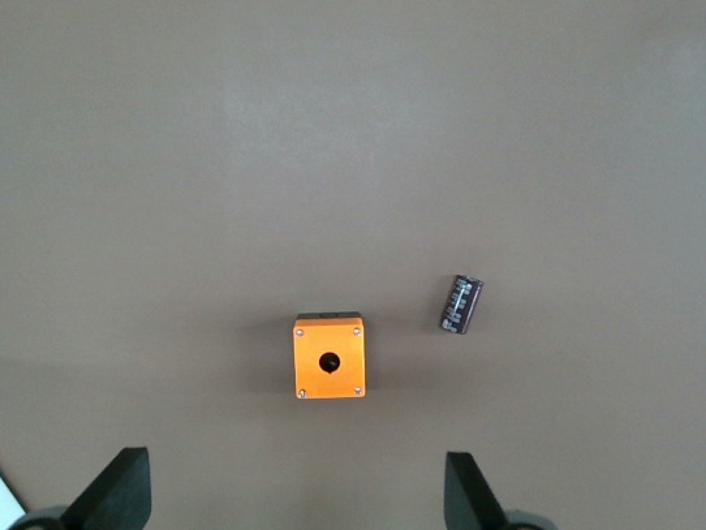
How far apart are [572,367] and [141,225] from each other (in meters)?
0.518

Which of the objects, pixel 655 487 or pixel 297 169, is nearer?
pixel 297 169

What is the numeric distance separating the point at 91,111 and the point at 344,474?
1.647 ft

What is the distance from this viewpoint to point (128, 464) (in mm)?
134

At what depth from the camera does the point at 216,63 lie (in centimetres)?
53.1

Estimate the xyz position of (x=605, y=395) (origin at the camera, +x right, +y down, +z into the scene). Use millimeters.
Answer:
(297, 154, 597)

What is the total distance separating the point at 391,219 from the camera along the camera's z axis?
56.1 centimetres

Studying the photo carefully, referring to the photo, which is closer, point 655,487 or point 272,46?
point 272,46

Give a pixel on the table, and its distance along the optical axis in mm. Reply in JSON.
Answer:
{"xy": [297, 472], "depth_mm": 596}

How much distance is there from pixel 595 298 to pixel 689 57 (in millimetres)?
272

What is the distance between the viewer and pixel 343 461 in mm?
596

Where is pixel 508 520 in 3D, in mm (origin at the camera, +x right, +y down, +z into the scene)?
(36, 59, 115)

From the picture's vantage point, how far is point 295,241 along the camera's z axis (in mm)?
560

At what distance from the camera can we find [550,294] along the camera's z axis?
22.79 inches

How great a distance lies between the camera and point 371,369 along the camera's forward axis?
1.911 feet

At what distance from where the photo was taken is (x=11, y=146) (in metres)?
0.534

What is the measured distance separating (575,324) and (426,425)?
0.680 ft
